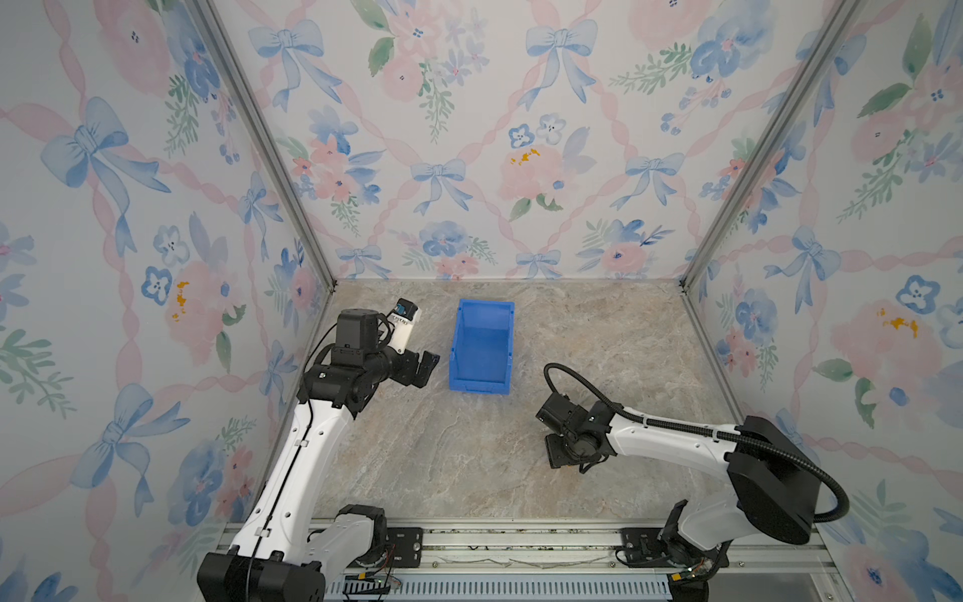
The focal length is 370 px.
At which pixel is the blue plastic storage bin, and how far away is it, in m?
(488, 326), 1.108 m
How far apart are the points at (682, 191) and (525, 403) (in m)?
0.71
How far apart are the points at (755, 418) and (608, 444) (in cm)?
20.5
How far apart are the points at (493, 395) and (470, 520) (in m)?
0.29
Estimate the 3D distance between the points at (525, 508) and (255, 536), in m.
0.56
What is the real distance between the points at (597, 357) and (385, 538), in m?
0.68
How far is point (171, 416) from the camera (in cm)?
63.3
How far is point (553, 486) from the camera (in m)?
0.83
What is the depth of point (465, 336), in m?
1.09
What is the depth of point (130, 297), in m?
0.55
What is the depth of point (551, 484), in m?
0.84
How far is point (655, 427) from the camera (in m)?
0.55
